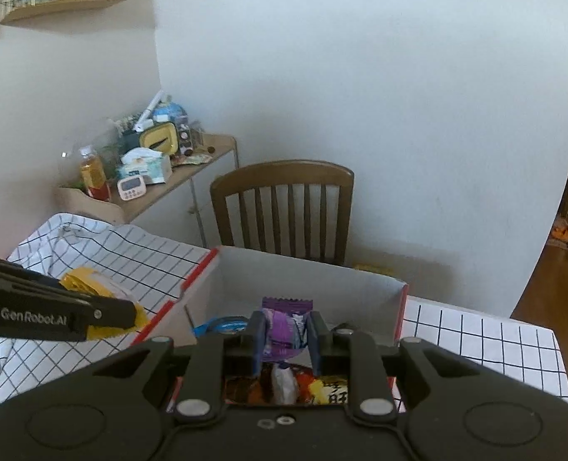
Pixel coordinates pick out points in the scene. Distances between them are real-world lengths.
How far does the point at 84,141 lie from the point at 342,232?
920mm

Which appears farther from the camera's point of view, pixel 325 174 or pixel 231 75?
pixel 231 75

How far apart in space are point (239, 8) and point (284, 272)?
98.2cm

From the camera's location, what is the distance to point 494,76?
2.340 feet

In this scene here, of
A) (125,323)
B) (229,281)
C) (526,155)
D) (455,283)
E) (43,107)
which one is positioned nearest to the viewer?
(125,323)

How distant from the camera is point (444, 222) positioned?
1.050m

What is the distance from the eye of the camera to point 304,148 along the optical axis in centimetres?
111.3

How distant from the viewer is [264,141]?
45.54 inches

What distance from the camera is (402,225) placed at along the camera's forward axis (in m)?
1.125

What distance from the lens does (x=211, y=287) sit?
0.448 metres

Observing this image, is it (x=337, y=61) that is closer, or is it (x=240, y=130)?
(x=337, y=61)

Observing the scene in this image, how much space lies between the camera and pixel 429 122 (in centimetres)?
88.8

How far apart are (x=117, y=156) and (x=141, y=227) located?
1.019 ft

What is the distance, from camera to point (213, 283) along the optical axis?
452 millimetres

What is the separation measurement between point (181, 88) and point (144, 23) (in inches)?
13.62

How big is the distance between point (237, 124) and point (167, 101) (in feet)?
1.073

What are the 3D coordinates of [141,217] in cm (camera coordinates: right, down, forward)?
(-38.1, -3.7, 76.9)

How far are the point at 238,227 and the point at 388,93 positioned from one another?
671 mm

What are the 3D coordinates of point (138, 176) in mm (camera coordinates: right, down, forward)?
(-415, -157, 810)

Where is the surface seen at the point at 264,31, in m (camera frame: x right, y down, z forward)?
(-0.068, -0.693, 0.917)

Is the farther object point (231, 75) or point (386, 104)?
point (231, 75)

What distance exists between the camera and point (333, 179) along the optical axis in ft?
3.146

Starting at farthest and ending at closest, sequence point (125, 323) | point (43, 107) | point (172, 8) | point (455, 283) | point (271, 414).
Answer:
point (455, 283), point (172, 8), point (43, 107), point (125, 323), point (271, 414)
